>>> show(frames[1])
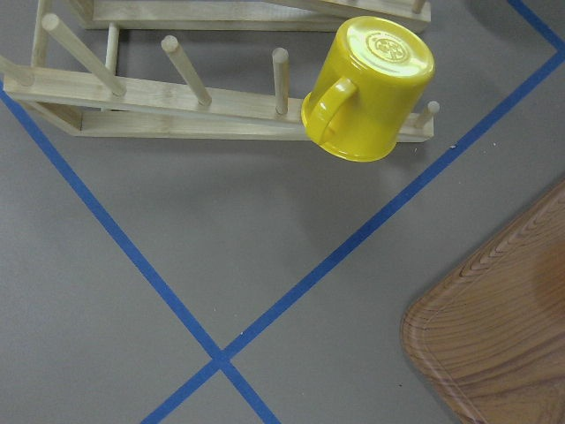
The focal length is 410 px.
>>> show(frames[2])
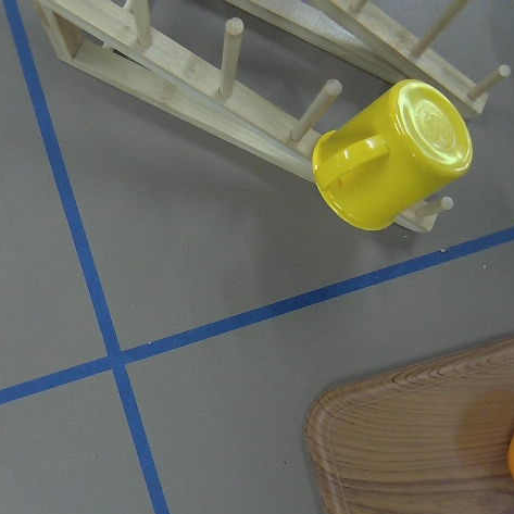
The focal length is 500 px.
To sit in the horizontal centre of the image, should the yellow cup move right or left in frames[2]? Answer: left
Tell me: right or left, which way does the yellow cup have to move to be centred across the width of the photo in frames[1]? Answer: left
